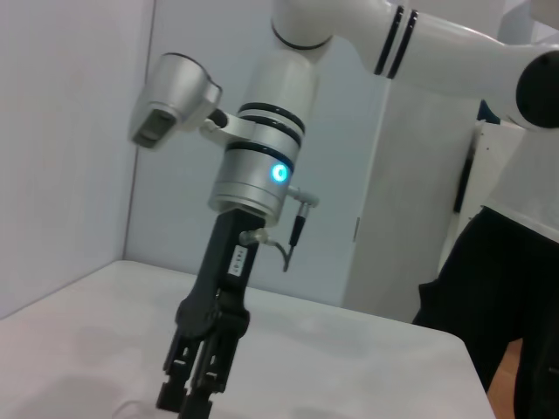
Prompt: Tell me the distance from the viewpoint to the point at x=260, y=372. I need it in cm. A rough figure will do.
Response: Roughly 62 cm from the viewpoint.

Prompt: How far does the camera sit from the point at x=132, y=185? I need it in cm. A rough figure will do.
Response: That's 88 cm.

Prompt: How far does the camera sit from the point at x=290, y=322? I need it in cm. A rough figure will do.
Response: Depth: 79 cm.

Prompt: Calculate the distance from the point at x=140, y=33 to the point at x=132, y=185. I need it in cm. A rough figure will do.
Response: Somewhere around 24 cm.

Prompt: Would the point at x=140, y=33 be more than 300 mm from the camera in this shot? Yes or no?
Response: yes

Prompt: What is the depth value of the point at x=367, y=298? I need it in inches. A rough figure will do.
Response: Roughly 73 in from the viewpoint.

